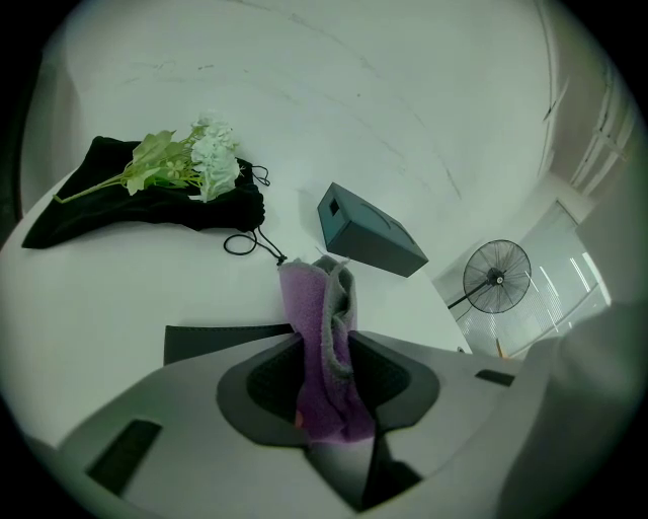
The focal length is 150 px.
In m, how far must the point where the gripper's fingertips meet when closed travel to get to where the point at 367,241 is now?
0.17

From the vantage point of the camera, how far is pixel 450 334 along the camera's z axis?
0.30 metres

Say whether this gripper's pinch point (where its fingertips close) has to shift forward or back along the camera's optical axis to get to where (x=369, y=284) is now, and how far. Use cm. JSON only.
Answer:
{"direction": "forward", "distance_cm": 14.1}

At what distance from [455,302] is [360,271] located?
6.399 ft

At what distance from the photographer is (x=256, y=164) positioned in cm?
27.3

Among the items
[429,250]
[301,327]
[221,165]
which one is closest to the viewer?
[301,327]

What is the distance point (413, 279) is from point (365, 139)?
0.37 metres

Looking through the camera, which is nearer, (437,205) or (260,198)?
(260,198)

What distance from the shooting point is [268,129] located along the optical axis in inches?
8.96

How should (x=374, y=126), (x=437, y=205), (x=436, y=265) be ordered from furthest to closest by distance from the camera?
(x=436, y=265) > (x=437, y=205) > (x=374, y=126)

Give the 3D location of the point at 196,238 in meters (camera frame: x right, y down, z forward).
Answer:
(-0.138, -0.022, 0.138)

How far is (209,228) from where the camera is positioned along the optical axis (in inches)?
6.06

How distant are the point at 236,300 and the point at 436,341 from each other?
1.172ft

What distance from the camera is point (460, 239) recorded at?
3.153ft

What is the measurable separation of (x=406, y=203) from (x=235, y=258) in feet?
1.85

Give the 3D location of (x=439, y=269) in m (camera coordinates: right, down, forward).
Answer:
(1.160, 0.102, 1.309)

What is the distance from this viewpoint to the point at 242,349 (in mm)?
66

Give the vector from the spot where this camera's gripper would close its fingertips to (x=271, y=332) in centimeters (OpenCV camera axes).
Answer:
(-4.9, 0.5, 0.0)

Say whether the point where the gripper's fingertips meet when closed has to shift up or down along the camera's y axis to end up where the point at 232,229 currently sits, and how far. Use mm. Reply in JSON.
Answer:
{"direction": "up", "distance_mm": 90}

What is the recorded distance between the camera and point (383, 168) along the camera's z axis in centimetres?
36.8

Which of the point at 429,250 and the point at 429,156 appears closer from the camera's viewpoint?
the point at 429,156

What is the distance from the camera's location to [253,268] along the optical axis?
0.516 ft

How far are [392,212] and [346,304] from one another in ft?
1.69

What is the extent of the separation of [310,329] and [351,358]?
0.104ft

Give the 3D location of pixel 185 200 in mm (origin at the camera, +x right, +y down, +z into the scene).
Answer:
(-141, -60, 119)

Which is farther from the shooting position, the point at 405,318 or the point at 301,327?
the point at 405,318

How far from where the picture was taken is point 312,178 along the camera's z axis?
34.0 cm
